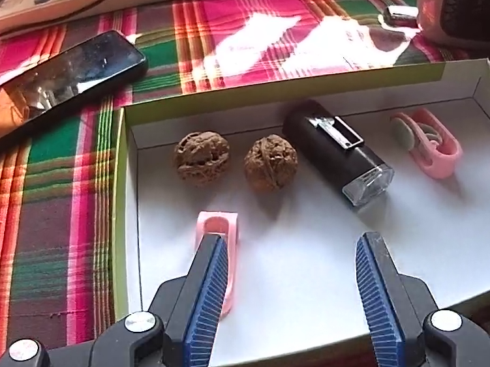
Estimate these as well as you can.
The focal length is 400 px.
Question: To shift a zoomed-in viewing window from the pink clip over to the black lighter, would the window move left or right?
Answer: left

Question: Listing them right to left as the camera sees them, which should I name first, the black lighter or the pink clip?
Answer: the pink clip

